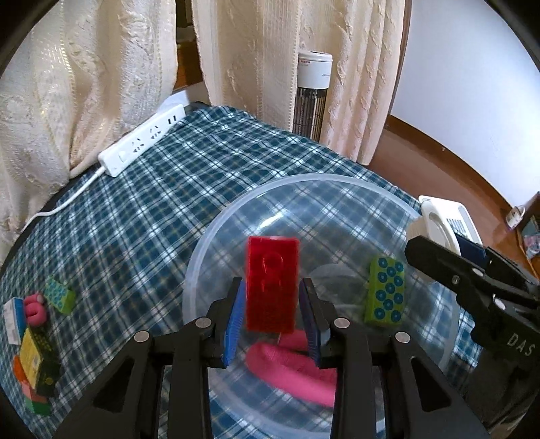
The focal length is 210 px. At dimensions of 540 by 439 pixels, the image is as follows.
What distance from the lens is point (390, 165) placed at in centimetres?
149.2

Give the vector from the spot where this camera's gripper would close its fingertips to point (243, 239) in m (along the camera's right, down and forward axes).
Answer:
(-0.026, -0.024, 0.064)

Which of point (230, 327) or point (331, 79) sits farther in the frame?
point (331, 79)

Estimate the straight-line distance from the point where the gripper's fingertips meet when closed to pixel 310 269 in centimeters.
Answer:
5.7

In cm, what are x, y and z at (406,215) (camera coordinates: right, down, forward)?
(13.6, -1.3, 17.7)

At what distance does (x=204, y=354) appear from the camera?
6.3cm

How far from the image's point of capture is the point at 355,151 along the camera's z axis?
3.781 feet

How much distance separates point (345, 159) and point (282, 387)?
27.4 cm

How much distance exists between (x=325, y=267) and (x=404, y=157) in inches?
78.40

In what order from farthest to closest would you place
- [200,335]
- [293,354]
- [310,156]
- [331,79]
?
[331,79]
[310,156]
[293,354]
[200,335]

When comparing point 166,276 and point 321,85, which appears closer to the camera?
point 166,276

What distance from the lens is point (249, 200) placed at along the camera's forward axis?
0.181m

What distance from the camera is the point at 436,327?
0.134 metres

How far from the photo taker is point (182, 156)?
27.8 cm

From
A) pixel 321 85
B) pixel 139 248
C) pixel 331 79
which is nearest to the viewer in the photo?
pixel 139 248

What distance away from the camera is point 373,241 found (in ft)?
0.627

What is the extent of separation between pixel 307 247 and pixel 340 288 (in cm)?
4.9

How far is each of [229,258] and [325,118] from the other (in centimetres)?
75.8

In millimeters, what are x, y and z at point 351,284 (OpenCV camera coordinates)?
(70, 48, 167)

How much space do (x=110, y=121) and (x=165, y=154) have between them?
0.123 m

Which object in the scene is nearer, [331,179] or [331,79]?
[331,179]

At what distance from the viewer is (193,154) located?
27.9cm

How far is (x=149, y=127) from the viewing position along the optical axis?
0.282 m

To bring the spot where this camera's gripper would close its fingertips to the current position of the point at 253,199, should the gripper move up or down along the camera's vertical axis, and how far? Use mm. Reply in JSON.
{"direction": "up", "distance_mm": 61}

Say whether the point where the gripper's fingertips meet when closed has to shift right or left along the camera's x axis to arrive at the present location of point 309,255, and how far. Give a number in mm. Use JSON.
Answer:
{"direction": "right", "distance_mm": 35}

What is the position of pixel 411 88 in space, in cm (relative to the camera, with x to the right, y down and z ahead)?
(150.0, -149.5, 145.2)

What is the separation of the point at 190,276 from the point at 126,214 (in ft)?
0.503
